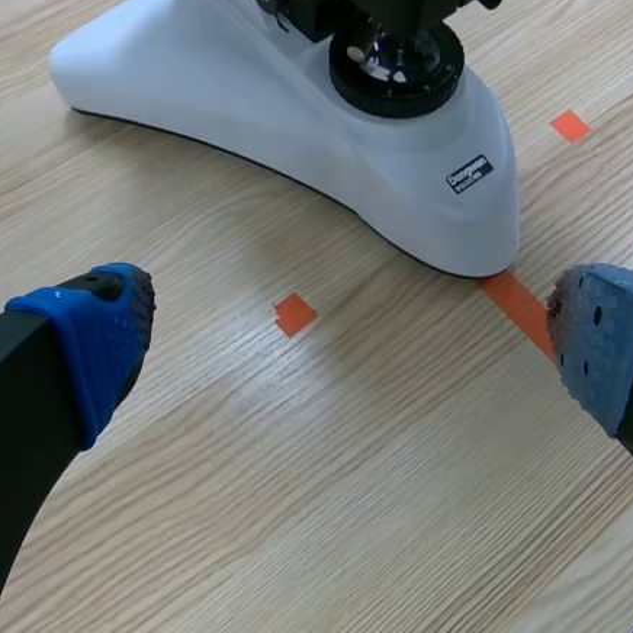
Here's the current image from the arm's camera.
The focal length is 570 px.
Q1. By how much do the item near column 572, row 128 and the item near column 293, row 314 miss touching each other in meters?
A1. 0.195 m

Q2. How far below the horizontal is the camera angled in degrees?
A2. 66 deg

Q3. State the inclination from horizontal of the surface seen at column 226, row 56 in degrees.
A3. 27 deg

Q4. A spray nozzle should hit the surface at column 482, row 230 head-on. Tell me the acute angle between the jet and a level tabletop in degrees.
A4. 29 deg

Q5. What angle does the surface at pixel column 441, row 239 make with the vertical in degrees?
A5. 17 deg

